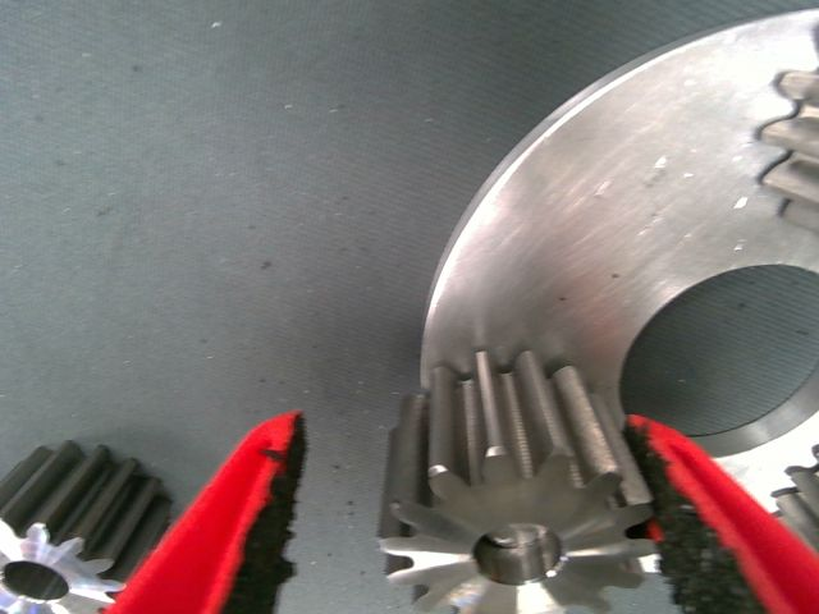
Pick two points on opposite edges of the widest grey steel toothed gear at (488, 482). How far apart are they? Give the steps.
True size ≈ 4.2 cm
Edges: (388, 482), (643, 482)
Apparent size = 643 - 388 = 255 px
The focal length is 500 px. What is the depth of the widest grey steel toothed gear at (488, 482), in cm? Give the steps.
Depth = focal length · true size / apparent size = 500 · 4.2 / 255 = 8.2 cm
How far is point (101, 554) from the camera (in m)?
0.113
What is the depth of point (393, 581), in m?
0.087
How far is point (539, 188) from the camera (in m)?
0.088
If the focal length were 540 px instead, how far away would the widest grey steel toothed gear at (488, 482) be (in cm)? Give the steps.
Depth = focal length · true size / apparent size = 540 · 4.2 / 255 = 8.9 cm
